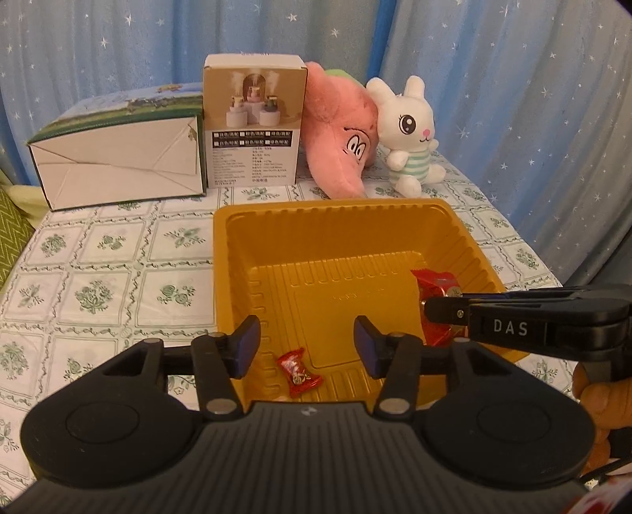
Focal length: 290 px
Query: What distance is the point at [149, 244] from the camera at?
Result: 0.323 metres.
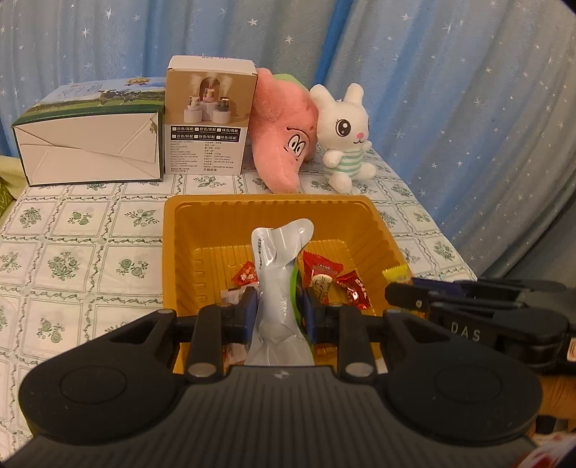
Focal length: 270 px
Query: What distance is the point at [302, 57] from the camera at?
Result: 0.505 metres.
